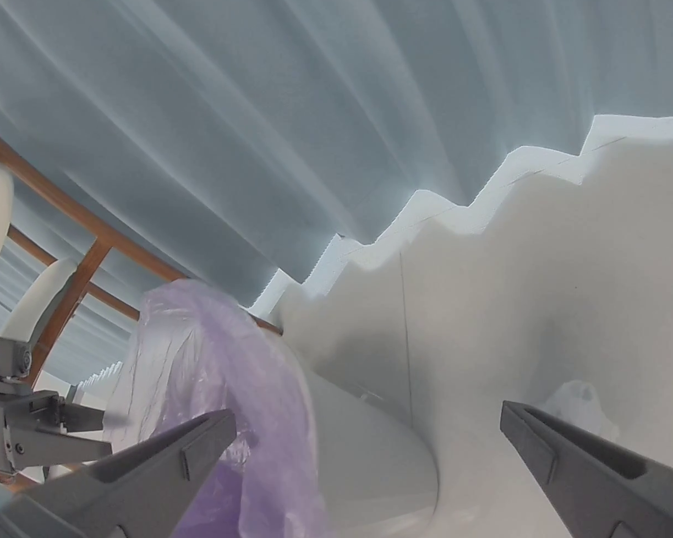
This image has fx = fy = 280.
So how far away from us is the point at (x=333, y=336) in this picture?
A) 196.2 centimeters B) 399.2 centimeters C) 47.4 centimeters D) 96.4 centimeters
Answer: C) 47.4 centimeters
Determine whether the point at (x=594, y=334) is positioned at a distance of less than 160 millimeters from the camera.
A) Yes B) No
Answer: B) No
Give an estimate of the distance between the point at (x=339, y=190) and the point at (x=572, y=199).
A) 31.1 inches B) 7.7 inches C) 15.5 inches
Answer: C) 15.5 inches
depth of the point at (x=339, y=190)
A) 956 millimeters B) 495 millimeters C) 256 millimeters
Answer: B) 495 millimeters
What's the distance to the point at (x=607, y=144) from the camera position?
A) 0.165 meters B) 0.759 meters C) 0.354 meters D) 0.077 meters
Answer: C) 0.354 meters
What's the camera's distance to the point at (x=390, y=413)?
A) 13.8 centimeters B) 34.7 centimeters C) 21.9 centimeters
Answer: B) 34.7 centimeters
